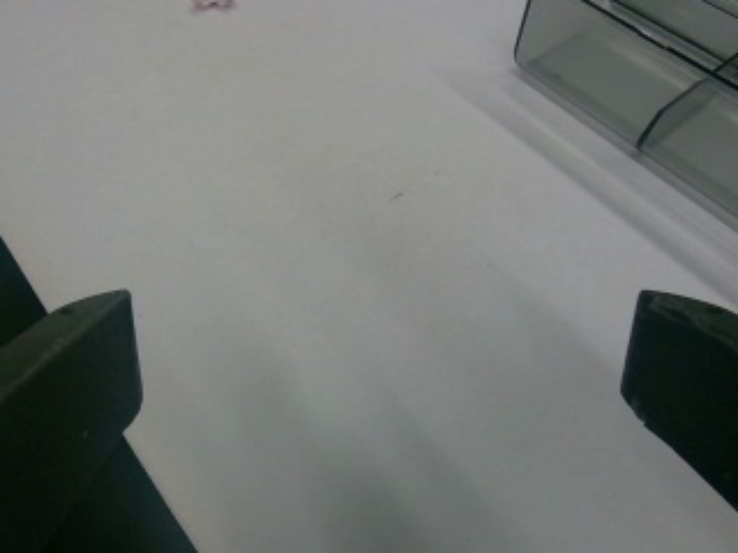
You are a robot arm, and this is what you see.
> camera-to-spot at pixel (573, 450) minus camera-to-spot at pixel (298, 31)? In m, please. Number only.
-0.084
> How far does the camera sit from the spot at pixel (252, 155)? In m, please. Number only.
0.197
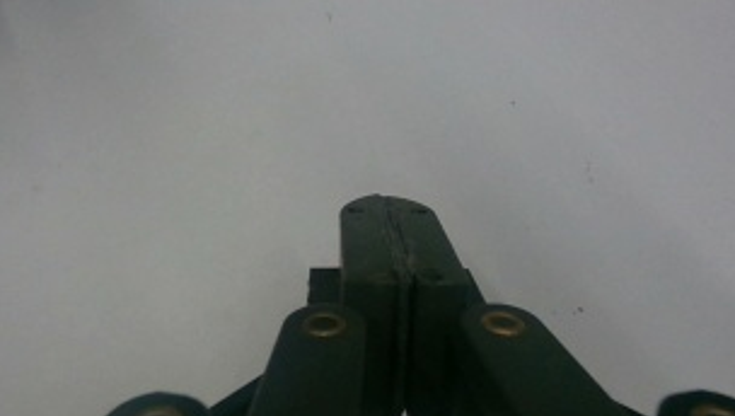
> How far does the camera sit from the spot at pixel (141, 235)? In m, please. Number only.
0.148
